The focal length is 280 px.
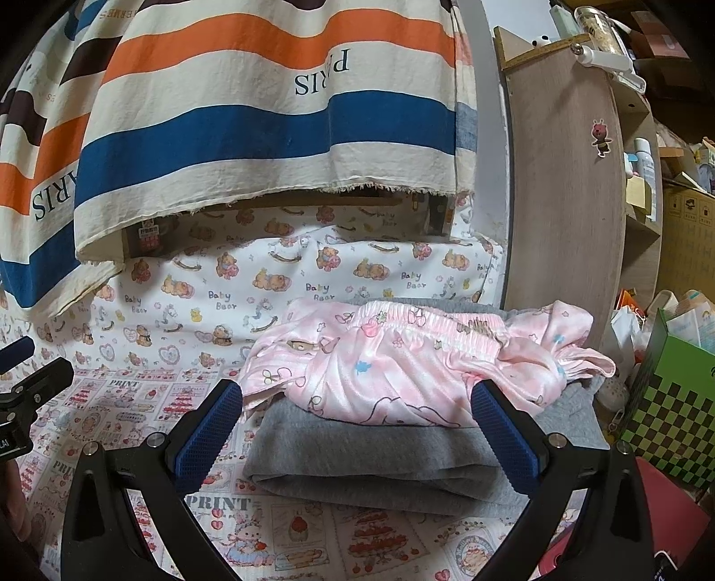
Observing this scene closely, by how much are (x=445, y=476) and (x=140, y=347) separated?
41.1 cm

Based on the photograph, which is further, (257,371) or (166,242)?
(166,242)

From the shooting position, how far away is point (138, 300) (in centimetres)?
27.8

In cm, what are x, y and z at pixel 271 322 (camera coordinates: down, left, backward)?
(2.6, 11.2, -34.6)

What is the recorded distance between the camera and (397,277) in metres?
0.369

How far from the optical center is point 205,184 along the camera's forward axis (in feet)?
0.740

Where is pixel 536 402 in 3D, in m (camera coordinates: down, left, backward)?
(0.061, -0.108, -0.132)

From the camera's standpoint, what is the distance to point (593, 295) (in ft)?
0.807

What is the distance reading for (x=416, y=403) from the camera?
139mm

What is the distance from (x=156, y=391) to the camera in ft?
0.825

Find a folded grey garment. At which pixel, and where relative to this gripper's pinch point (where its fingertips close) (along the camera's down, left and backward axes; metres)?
(380,461), offset (0.051, -0.011, -0.004)

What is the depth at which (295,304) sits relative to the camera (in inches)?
9.72

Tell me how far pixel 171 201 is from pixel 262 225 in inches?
7.47

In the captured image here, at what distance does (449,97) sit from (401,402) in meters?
0.341

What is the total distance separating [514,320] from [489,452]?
0.395 feet

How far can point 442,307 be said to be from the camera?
0.284 meters

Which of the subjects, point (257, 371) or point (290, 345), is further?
point (290, 345)

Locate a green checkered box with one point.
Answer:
(670, 420)

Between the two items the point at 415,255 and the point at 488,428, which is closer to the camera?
the point at 488,428

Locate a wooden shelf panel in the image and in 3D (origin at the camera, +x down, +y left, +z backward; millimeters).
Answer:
(568,179), at (-161, -276, -254)
